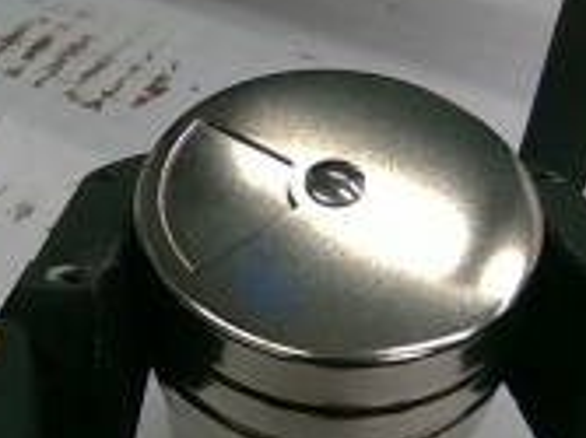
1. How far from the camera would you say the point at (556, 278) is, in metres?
The camera sees the point at (556, 278) at a depth of 0.081m.
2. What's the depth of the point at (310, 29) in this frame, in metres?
In camera coordinates, the point at (310, 29) has a depth of 0.241m.
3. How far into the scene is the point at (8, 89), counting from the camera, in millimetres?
The point at (8, 89) has a depth from the camera of 218mm.
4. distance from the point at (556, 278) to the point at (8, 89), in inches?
The 3D distance between the point at (556, 278) and the point at (8, 89) comes to 7.1in.
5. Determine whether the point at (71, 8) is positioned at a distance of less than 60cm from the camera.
yes
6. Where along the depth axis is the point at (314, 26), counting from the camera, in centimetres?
The point at (314, 26) lies at roughly 24.2cm from the camera.
